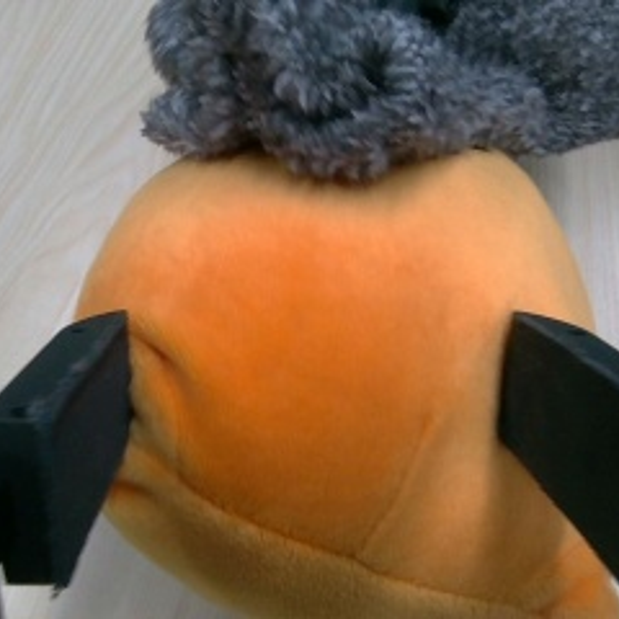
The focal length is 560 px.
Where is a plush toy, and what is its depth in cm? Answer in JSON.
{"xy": [323, 261], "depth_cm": 9.1}
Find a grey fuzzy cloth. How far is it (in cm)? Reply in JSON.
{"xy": [362, 86], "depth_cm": 9.7}
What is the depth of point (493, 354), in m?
0.093
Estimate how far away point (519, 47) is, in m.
0.138
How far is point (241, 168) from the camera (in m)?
0.102
